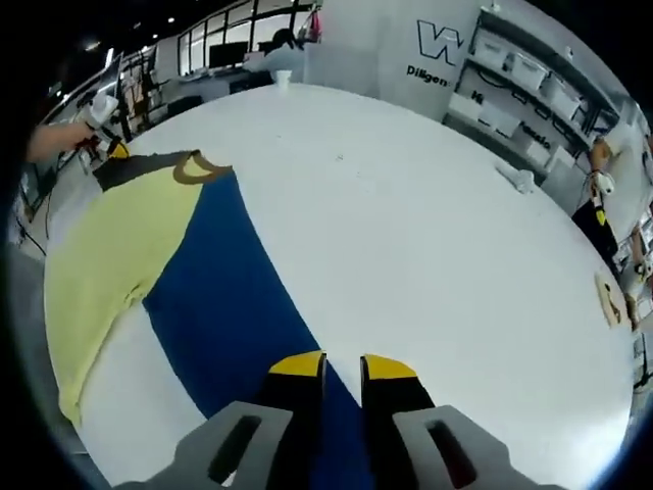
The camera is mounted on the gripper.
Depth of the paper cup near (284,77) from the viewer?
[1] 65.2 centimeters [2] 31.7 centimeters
1
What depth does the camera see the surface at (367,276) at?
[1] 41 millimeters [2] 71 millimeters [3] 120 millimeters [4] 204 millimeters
4
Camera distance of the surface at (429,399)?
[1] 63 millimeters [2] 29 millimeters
1
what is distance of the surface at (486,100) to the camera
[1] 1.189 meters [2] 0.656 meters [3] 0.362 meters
1
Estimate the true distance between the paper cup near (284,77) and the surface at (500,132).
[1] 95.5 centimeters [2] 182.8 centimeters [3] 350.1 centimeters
2
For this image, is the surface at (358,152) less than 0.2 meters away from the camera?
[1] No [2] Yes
1
